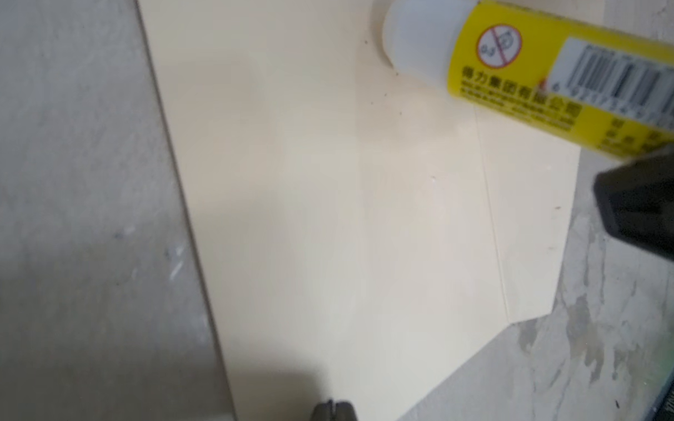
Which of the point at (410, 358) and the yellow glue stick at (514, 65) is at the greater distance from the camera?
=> the point at (410, 358)
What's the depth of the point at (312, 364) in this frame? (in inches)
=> approximately 4.2 inches
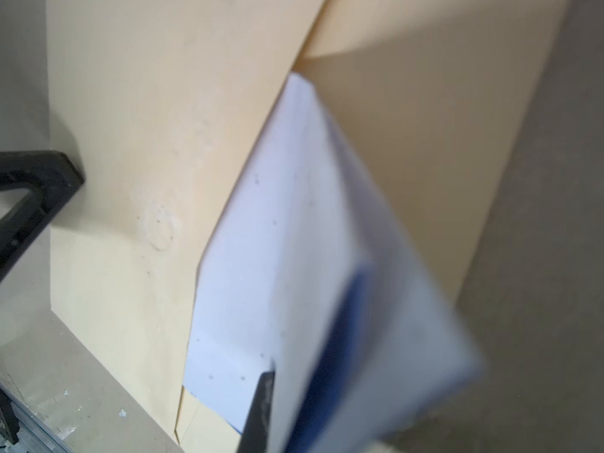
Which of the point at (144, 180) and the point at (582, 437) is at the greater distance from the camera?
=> the point at (144, 180)
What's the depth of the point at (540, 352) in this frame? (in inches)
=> approximately 2.5 inches
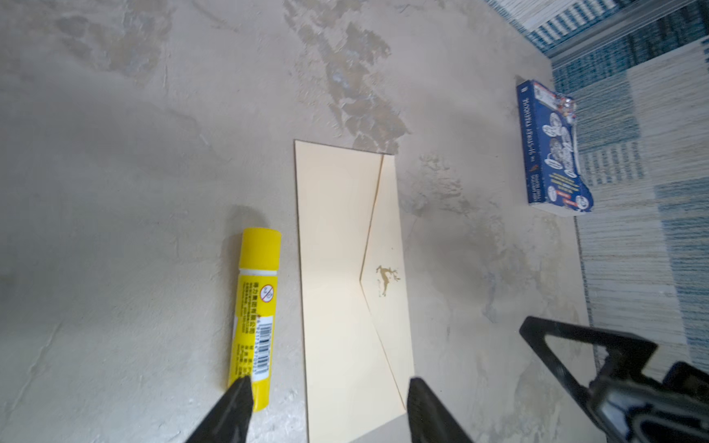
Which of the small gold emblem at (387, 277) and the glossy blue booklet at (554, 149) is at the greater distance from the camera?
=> the glossy blue booklet
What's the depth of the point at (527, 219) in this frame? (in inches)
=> approximately 17.4 inches
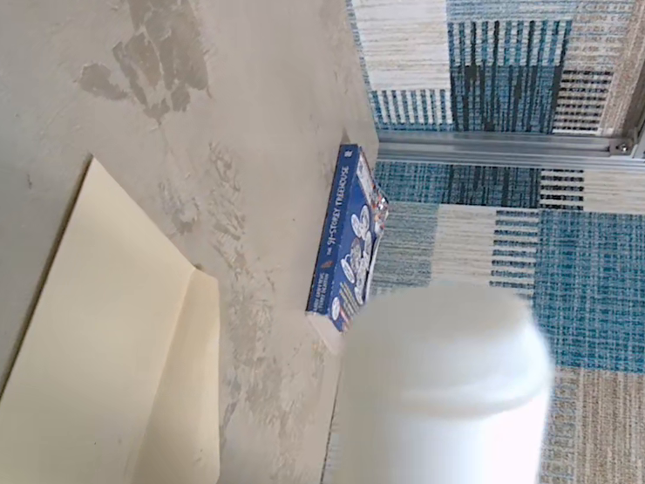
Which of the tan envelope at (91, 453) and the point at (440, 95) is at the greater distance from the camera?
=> the point at (440, 95)
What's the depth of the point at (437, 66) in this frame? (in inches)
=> approximately 30.8 inches
